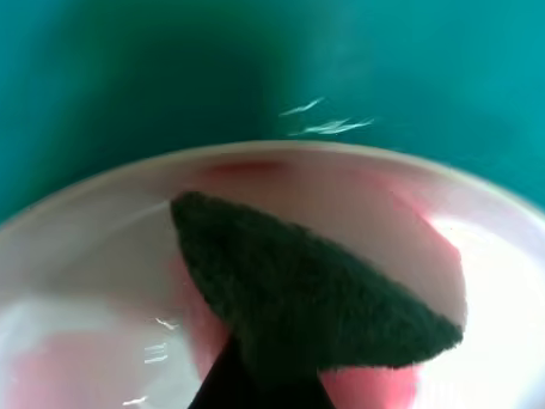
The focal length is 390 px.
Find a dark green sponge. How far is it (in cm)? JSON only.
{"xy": [319, 316], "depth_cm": 8.2}
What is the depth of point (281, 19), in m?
0.077
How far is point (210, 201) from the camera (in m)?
0.088
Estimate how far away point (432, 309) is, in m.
0.095
